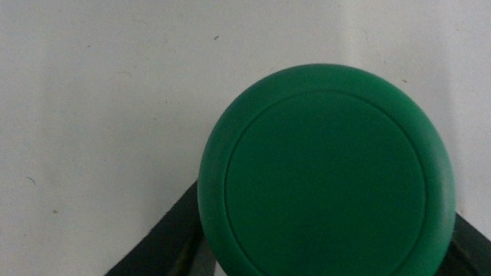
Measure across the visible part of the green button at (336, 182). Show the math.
Physical size ~ 4.7 cm
Endpoints: (197, 182), (454, 182)
Size in the image = 454 - 197 = 257 px
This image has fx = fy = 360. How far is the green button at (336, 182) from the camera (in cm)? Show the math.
Depth = focal length * physical size / size in the image = 360 * 4.7 / 257 = 6.6 cm
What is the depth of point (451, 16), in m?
0.131
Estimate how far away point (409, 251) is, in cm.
6.3
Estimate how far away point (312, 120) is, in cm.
6.7
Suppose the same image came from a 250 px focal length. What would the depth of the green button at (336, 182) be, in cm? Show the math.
Depth = focal length * physical size / size in the image = 250 * 4.7 / 257 = 4.6 cm
